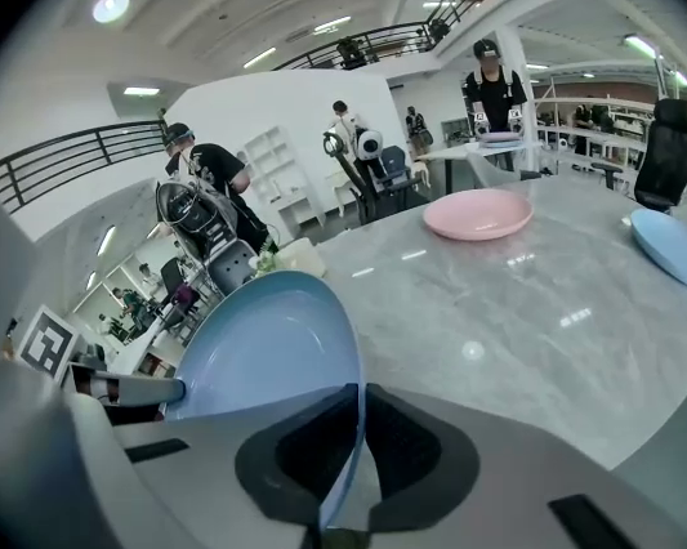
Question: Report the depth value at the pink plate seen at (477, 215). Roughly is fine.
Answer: It's 40 centimetres away.

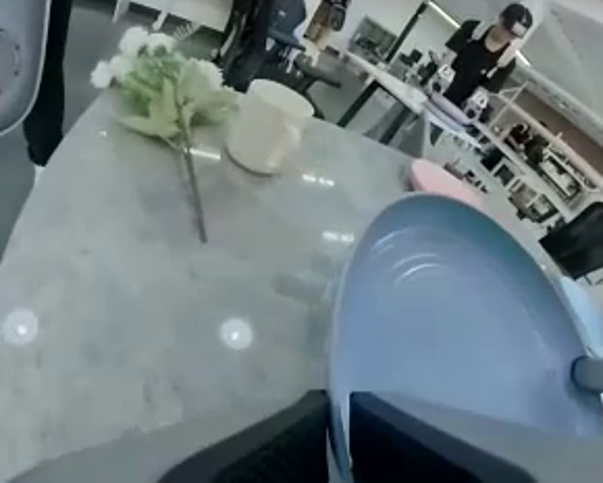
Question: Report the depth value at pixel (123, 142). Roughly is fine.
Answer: It's 31 centimetres away.

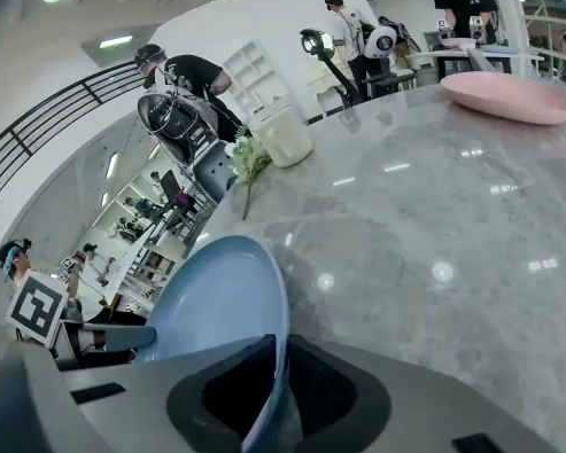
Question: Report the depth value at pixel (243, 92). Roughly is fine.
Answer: It's 291 centimetres away.

